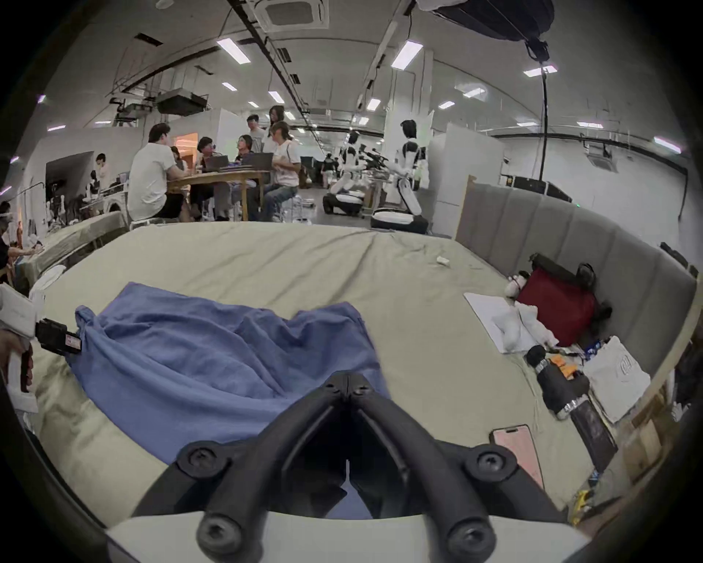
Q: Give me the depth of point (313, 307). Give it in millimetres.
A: 400 millimetres
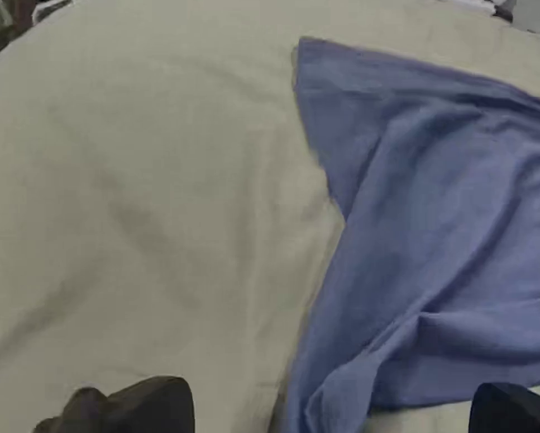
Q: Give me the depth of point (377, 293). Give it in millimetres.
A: 166 millimetres
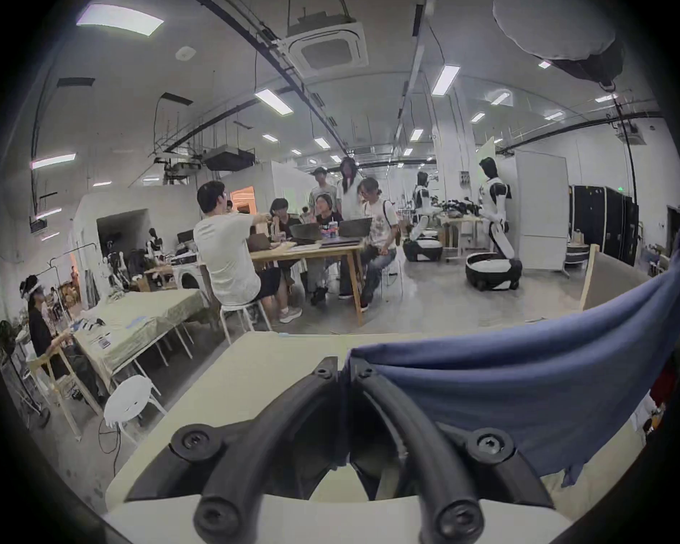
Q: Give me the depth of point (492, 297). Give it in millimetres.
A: 1838 millimetres
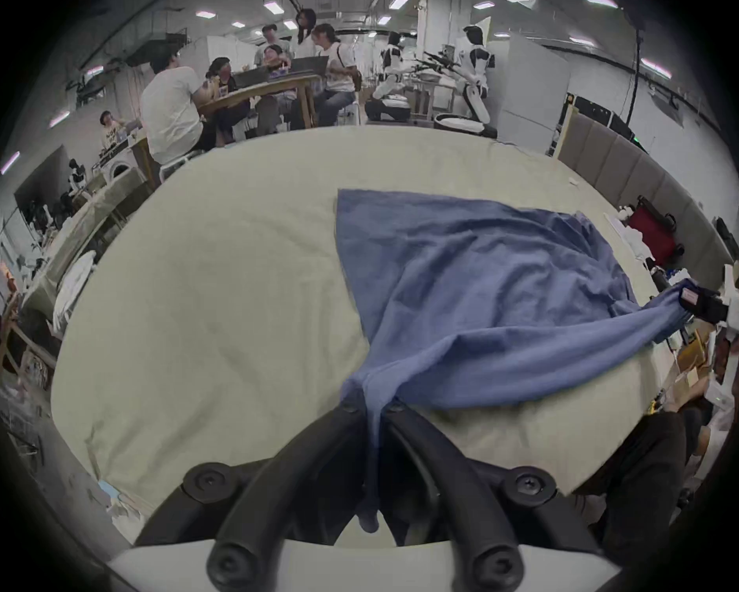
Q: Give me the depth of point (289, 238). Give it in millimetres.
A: 318 millimetres
